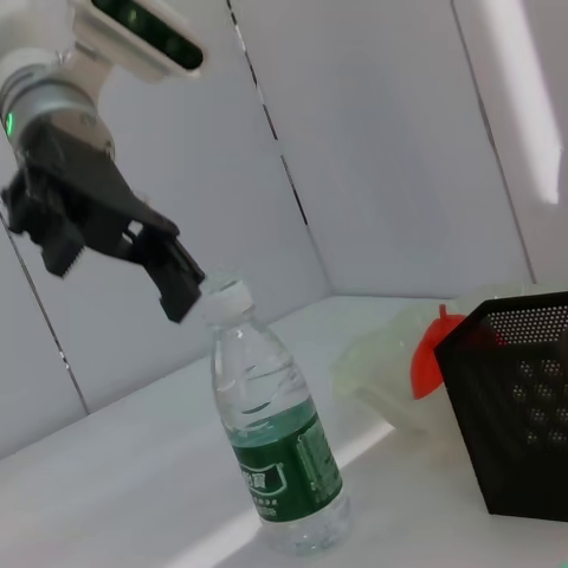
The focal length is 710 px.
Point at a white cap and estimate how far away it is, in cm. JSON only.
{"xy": [225, 302], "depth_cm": 44.0}
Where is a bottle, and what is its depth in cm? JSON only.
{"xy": [264, 405], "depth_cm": 44.0}
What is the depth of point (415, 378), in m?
0.576
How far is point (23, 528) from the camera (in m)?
0.673
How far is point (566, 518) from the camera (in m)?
0.398
